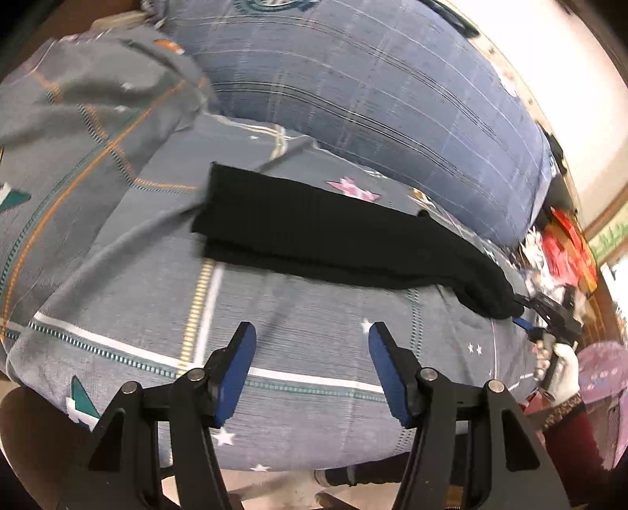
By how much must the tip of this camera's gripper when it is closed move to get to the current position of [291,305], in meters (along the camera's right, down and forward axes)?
(-0.019, 0.003, 0.083)

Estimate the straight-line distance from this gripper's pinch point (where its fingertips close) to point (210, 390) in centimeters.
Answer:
7.2

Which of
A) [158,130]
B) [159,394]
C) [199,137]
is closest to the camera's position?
[159,394]

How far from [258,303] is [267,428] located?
10.6 centimetres

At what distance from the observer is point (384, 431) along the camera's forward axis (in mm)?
194

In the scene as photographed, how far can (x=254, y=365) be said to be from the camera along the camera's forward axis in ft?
0.575

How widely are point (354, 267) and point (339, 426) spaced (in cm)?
16.1

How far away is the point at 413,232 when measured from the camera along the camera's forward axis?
265mm

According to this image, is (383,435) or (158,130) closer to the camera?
(383,435)

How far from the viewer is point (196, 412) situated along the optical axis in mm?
56

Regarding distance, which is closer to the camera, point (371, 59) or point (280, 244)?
point (280, 244)

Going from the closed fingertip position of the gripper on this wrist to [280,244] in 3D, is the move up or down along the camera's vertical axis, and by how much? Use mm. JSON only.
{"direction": "up", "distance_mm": 52}

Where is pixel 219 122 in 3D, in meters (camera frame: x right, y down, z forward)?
(-0.164, -0.246, 0.347)

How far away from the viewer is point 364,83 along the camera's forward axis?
37.6cm

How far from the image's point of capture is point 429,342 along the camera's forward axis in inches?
10.37

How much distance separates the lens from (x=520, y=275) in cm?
63.3

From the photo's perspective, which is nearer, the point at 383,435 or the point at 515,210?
the point at 383,435

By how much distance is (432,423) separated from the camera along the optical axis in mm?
51

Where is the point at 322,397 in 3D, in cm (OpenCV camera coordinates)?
(0.8, 11.6, 18.5)

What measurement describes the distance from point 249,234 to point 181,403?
175mm

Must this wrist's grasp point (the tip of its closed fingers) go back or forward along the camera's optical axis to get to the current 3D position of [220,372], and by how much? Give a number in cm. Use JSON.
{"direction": "back", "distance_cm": 5.6}

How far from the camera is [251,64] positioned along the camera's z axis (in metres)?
0.328

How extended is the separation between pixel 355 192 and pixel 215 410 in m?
0.359

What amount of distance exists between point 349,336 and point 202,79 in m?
0.475

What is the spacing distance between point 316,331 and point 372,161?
1.400 feet

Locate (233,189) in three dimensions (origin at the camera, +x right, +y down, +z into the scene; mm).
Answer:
(-80, -75, 227)

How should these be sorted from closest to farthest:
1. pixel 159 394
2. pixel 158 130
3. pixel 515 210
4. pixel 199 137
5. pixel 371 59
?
1. pixel 159 394
2. pixel 158 130
3. pixel 199 137
4. pixel 371 59
5. pixel 515 210
